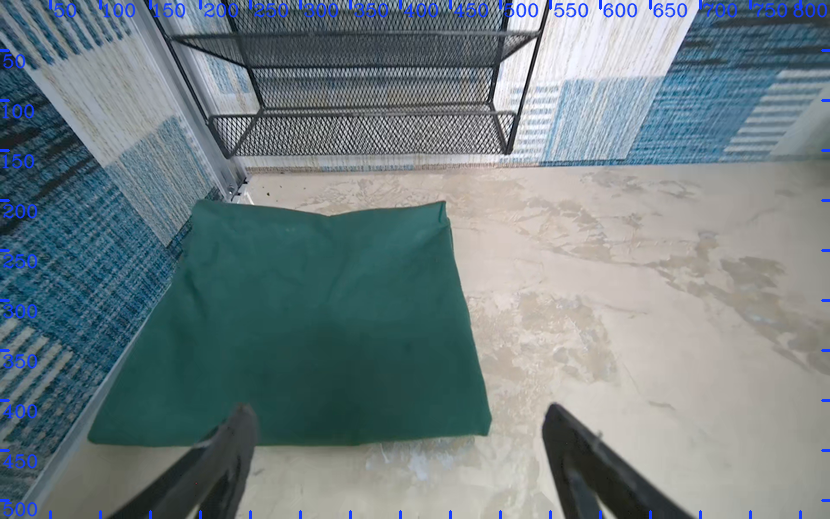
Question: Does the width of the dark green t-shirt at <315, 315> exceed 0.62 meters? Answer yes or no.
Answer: No

